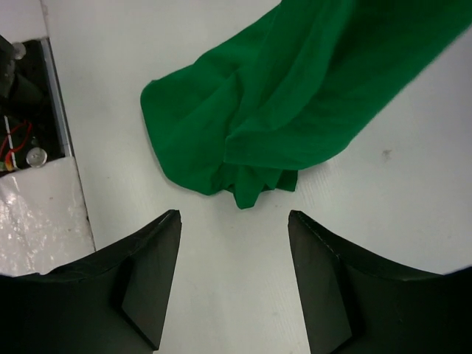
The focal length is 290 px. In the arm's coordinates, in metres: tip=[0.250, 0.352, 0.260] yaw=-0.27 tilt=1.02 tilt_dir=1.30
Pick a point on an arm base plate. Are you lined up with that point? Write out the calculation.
Arm base plate: pixel (26, 110)
Where the gripper would land, going straight down: (236, 220)
Error right in the image ≈ -0.303 m
Error up in the image ≈ 0.157 m
Image right, in the arm's axes = (cos(yaw), sin(yaw)) = (cos(-0.27), sin(-0.27)) = (0.964, -0.267)
Image up, in the arm's axes = (-sin(yaw), cos(yaw)) = (0.267, 0.964)
Move = error right · image right + error up · image up = -0.303 · (0.964, -0.267) + 0.157 · (0.267, 0.964) = (-0.250, 0.232) m
Target = tip + move = (0.250, 0.352) + (-0.250, 0.232) = (0.000, 0.584) m
Distance to move = √((-0.250)² + 0.232²) = 0.341 m
Lined up (within 0.02 m)? 0.341 ≥ 0.02, so no
